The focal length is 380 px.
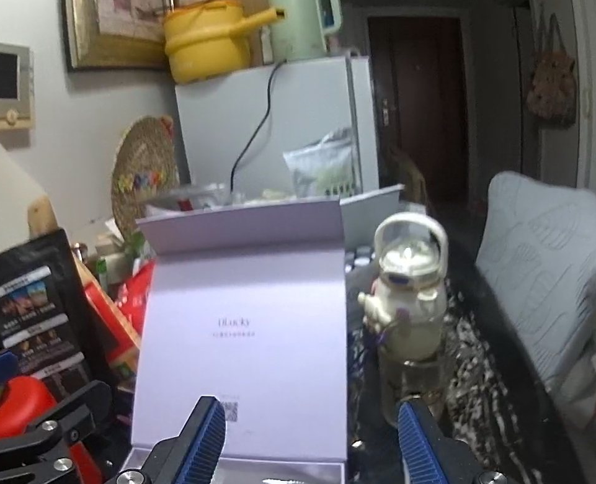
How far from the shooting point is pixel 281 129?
3.135 ft

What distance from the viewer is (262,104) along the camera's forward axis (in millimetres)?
936

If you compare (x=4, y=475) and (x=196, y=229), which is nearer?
(x=4, y=475)

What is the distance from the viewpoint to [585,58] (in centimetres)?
124.1

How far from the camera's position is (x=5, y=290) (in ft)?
1.053

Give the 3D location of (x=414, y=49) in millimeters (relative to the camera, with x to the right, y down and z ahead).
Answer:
(1102, -1937, 3303)

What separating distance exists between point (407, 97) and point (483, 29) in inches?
41.79

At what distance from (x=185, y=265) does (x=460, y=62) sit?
3775 millimetres

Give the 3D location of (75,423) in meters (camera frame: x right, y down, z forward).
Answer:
(-0.092, 0.069, 0.123)

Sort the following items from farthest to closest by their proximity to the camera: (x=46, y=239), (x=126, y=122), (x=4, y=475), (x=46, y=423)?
(x=126, y=122)
(x=46, y=239)
(x=46, y=423)
(x=4, y=475)

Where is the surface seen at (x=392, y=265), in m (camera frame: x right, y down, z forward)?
(0.114, 0.028, 0.452)

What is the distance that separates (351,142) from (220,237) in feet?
1.300

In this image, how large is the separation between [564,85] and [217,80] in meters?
1.741

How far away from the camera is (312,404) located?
1.054 feet

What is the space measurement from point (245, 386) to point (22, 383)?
0.776ft

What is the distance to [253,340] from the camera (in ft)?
1.187

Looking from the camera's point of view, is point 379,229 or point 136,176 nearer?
point 379,229

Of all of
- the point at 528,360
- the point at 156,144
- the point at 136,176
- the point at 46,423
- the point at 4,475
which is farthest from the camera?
the point at 156,144

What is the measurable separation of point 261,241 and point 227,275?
0.172 ft

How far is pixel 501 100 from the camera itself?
2.804 m

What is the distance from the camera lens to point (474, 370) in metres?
0.457

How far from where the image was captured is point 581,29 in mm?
1187

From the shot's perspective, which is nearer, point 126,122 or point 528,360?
point 528,360
